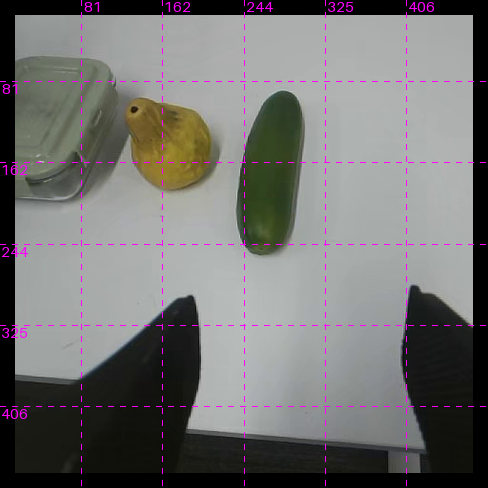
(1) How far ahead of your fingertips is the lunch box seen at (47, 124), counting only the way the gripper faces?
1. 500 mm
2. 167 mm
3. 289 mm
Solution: 3. 289 mm
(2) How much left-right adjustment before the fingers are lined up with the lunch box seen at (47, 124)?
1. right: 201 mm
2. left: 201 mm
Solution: 2. left: 201 mm
